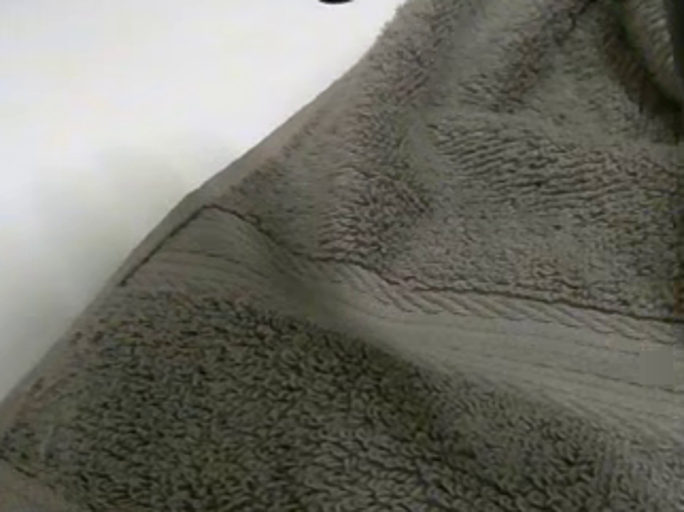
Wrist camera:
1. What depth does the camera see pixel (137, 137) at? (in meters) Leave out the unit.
0.323
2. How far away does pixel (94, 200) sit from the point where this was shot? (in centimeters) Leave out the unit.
29.5
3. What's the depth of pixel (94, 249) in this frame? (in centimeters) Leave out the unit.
27.5
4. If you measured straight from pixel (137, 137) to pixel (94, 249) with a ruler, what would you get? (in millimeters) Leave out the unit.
66
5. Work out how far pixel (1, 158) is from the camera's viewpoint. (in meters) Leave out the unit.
0.324
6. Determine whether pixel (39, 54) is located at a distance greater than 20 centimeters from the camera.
Yep
